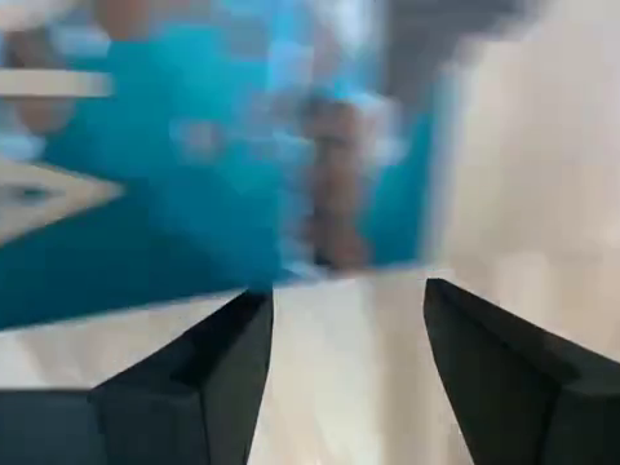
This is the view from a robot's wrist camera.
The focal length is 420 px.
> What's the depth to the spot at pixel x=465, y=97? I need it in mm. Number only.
124
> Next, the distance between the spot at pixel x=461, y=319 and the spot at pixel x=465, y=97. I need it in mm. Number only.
72
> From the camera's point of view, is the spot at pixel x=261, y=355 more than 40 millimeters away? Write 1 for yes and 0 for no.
1
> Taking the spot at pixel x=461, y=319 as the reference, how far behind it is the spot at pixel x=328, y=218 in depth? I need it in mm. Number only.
27
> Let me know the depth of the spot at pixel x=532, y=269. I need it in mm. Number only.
159
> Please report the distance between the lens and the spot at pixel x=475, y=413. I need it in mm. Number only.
79
